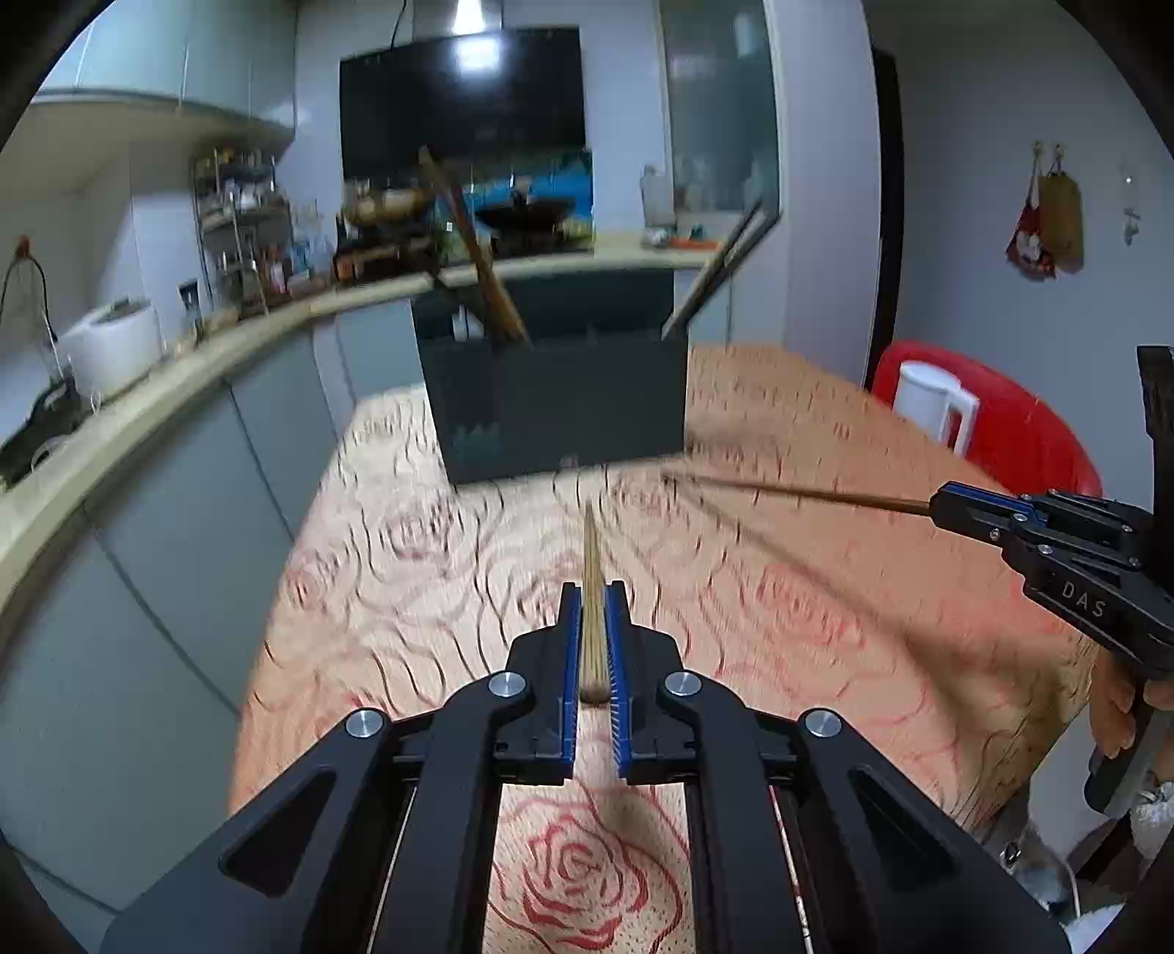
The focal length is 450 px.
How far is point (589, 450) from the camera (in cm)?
38.1
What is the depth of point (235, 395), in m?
0.67
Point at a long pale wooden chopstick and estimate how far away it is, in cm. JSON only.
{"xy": [499, 303], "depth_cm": 30.0}
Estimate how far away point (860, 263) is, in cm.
90.0
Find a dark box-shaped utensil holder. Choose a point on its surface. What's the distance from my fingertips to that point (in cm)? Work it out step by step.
Where the fingertips would meet: pixel (585, 605), depth ≈ 13.1 cm
Dark box-shaped utensil holder: pixel (593, 392), depth ≈ 35.1 cm
Ahead = object depth − fingertip depth = 35.1 − 13.1 = 22.0 cm
Right of the fingertips ≈ 0.6 cm
Down from the fingertips ≈ -10.9 cm
Distance = √(ahead² + right² + down²) = √(22.0² + 0.6² + (-10.9)²) = 24.6 cm
